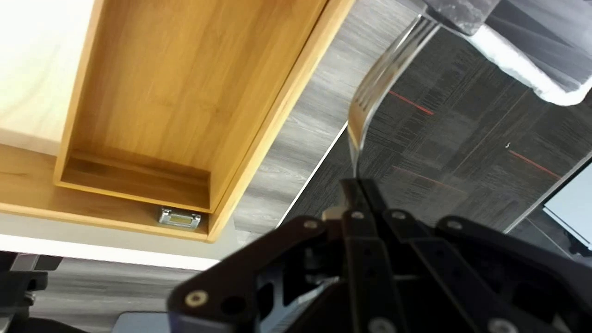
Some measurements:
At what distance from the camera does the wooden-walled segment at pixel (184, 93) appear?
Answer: The wooden-walled segment at pixel (184, 93) sits 35.0 centimetres from the camera.
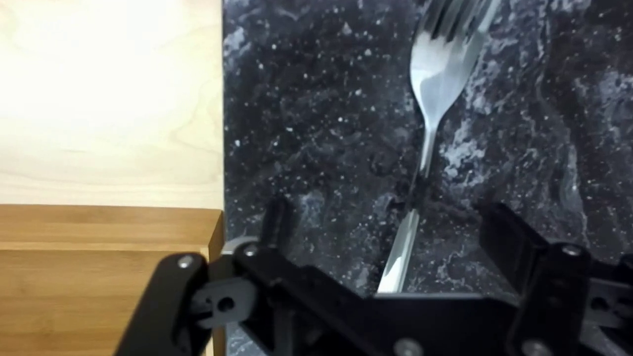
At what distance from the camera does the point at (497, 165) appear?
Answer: The point at (497, 165) sits 16.2 centimetres from the camera.
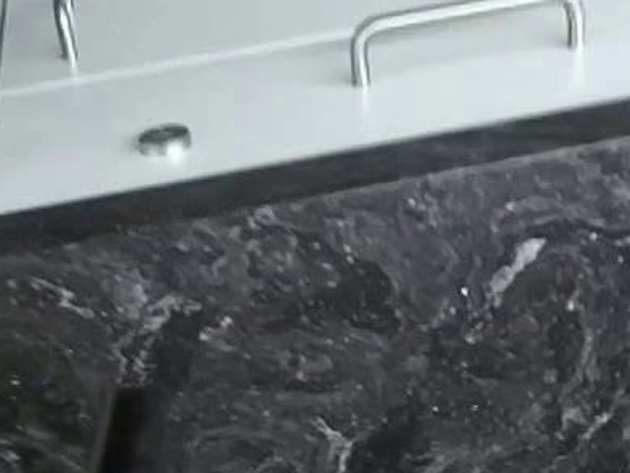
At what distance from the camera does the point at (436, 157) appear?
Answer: The point at (436, 157) sits 45.2 centimetres from the camera.
